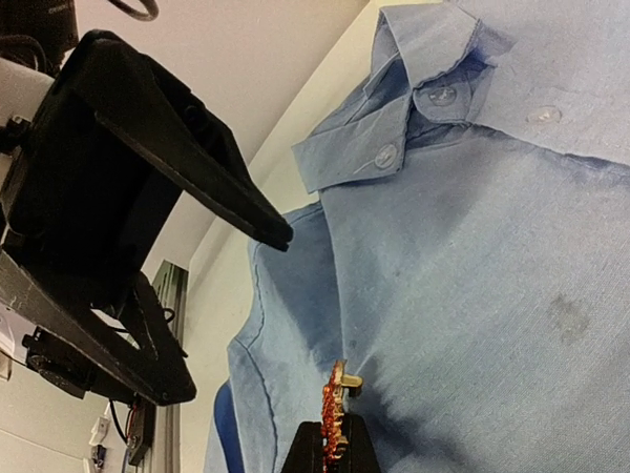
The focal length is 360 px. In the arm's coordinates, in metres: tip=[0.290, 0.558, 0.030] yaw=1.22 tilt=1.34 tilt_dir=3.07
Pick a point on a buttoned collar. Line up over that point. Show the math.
Buttoned collar: pixel (417, 115)
Where the gripper would land: (380, 445)
Offset right in the image ≈ 0.053 m
Offset up in the image ≈ 0.134 m
Image right, in the arm's axes = (cos(yaw), sin(yaw)) = (cos(1.22), sin(1.22)) = (0.344, 0.939)
Image up, in the arm's axes = (-sin(yaw), cos(yaw)) = (-0.939, 0.344)
Move = offset right × image right + offset up × image up = 0.053 × (0.344, 0.939) + 0.134 × (-0.939, 0.344) = (-0.108, 0.096) m
New position = tip + move = (0.290, 0.558) + (-0.108, 0.096) = (0.182, 0.654) m
Distance to move = √((-0.108)² + 0.096²) = 0.144 m
Lined up before moving (within 0.02 m)? 0.144 ≥ 0.02, so no
